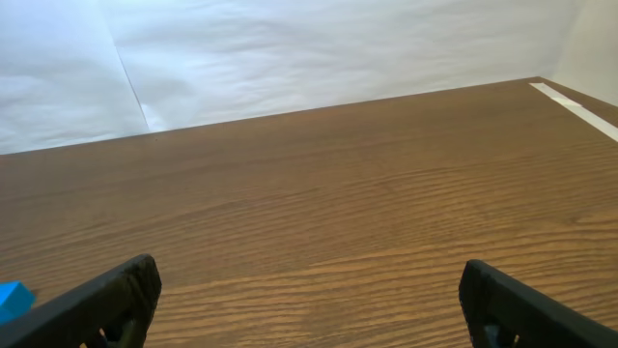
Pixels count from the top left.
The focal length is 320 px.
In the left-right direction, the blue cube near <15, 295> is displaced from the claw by 27 centimetres to the left.
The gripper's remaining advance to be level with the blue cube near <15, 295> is 9 centimetres.
